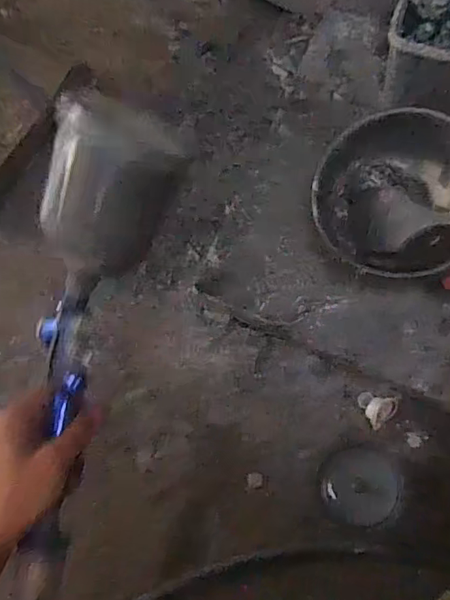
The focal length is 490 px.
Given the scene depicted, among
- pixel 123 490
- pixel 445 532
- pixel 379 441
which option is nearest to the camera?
pixel 445 532

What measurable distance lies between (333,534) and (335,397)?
16.6 cm

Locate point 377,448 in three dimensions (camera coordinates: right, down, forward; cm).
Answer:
(18.5, 18.1, 57.3)

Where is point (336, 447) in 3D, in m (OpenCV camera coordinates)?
(0.138, 0.184, 0.588)

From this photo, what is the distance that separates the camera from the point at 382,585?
52.3 centimetres

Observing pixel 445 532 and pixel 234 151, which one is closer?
pixel 445 532

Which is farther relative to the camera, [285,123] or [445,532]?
[285,123]

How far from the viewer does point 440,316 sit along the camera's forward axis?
52.3 centimetres

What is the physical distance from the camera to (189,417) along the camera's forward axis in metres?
0.640

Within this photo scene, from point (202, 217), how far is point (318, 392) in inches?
10.78

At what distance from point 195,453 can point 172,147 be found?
41.0 centimetres

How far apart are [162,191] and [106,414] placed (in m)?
0.305

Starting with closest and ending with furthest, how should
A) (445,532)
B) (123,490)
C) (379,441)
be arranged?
(445,532) → (379,441) → (123,490)

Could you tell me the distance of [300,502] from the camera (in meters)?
0.588

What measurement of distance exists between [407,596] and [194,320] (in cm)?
41.1

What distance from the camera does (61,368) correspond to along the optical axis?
1.343 ft

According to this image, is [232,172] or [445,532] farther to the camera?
[232,172]

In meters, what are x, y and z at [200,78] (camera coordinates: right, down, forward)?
(-0.033, -0.304, 0.708)

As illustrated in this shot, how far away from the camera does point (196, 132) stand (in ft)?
2.255

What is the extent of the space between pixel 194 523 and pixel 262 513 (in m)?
0.089

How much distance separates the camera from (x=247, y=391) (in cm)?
62.8

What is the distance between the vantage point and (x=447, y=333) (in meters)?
0.521

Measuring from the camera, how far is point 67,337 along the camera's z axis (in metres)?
0.413
